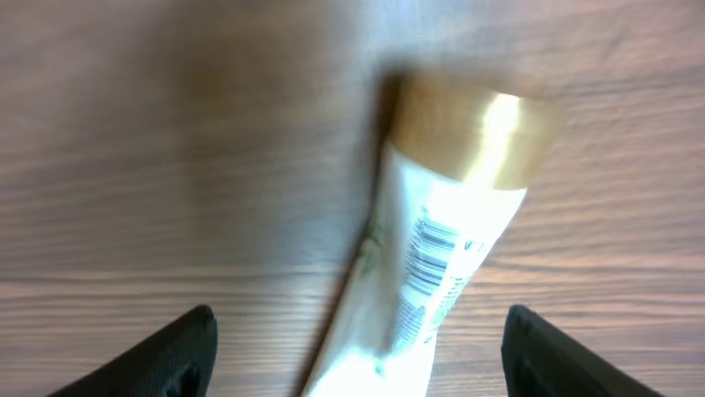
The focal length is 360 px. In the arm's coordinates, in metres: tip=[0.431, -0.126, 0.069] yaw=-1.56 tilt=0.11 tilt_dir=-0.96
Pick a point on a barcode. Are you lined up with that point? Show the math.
Barcode: at (434, 237)
Where the gripper would land: (337, 215)
Gap right in the image ≈ 0.029 m
Gap up in the image ≈ 0.014 m, after correcting for the viewing angle (in raw pixels, the point is below the landing spot)
Image right, in the arm's axes = (cos(yaw), sin(yaw)) = (cos(-1.56), sin(-1.56)) = (0.011, -1.000)
Image up, in the arm's axes = (-sin(yaw), cos(yaw)) = (1.000, 0.011)
Move = gap right × image right + gap up × image up = 0.029 × (0.011, -1.000) + 0.014 × (1.000, 0.011) = (0.014, -0.029) m
New position = tip + move = (0.431, -0.126) + (0.014, -0.029) = (0.445, -0.155) m
Distance to move = √(0.014² + (-0.029)²) = 0.032 m
Lined up (within 0.02 m)? 0.032 ≥ 0.02, so no
